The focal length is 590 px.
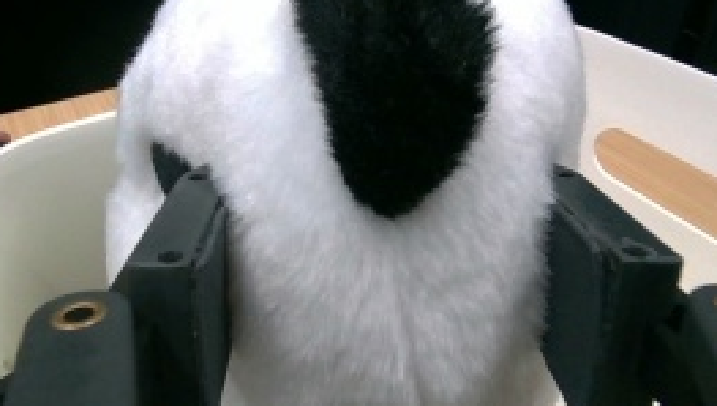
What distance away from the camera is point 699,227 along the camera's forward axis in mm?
257

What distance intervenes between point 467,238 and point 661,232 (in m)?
0.224

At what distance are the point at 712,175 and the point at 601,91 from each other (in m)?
0.058

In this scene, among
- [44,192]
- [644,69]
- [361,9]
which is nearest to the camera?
[361,9]

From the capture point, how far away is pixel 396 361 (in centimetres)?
8.0

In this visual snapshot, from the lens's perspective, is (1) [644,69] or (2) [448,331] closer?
(2) [448,331]

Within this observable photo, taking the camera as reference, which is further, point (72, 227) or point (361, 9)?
point (72, 227)

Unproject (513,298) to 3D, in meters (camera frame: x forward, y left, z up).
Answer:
(0.083, -0.021, -0.013)

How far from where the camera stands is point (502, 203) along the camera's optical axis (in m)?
0.083

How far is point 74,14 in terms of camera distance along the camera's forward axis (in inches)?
45.35

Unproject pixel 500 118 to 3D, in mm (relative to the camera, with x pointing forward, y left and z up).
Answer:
(83, -20, 12)

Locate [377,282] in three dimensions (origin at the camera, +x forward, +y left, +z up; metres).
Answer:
(0.080, -0.002, -0.010)

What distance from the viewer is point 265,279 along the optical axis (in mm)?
81

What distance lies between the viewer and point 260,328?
0.082 metres

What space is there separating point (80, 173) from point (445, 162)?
0.153 meters

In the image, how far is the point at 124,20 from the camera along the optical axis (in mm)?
1217

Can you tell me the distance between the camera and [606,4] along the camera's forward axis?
1.543 meters

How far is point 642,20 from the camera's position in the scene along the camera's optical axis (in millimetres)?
1537

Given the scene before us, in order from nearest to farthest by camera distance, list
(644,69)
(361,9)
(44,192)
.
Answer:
(361,9), (44,192), (644,69)

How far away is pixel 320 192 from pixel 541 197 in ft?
0.103

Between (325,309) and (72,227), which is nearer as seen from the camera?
(325,309)

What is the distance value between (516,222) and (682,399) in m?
0.028
